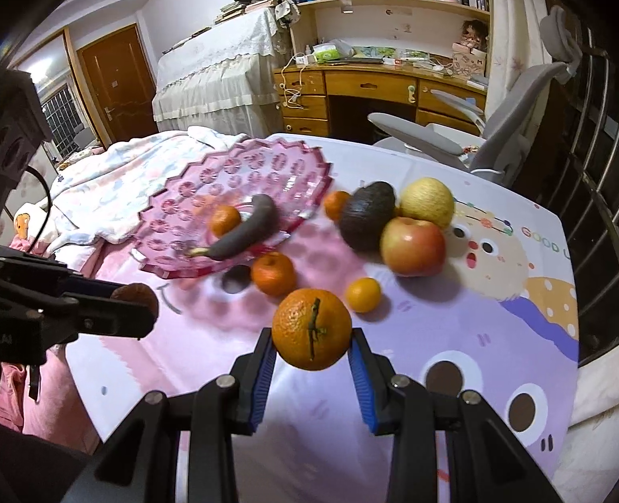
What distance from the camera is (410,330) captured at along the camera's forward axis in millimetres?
211

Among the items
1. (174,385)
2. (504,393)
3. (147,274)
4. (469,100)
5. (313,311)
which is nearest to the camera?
(313,311)

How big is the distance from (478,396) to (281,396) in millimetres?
172

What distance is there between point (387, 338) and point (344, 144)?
1.316 ft

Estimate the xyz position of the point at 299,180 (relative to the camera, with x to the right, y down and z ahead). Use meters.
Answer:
(-0.014, -0.098, 0.331)

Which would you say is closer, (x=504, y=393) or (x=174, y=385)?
(x=504, y=393)

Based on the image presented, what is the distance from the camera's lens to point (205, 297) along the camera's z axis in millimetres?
268

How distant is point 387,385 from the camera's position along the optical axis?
0.074 meters

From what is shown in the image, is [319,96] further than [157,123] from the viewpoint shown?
No

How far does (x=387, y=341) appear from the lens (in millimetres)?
208

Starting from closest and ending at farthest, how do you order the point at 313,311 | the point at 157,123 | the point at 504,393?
the point at 313,311
the point at 504,393
the point at 157,123

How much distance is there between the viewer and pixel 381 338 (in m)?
0.211

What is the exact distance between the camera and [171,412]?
6.0 centimetres

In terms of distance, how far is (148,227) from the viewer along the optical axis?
0.290 meters

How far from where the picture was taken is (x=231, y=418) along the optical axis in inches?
2.46

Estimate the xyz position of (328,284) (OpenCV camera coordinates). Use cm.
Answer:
(2.1, 3.5, 25.9)

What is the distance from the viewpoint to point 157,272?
21.1 centimetres

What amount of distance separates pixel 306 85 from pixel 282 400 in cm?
144.7

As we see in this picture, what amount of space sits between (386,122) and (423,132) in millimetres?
87

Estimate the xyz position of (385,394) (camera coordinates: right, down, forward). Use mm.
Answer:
(26, 48, 70)

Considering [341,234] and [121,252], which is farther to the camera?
[121,252]

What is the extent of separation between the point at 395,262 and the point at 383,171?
0.746ft

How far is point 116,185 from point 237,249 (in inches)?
43.31
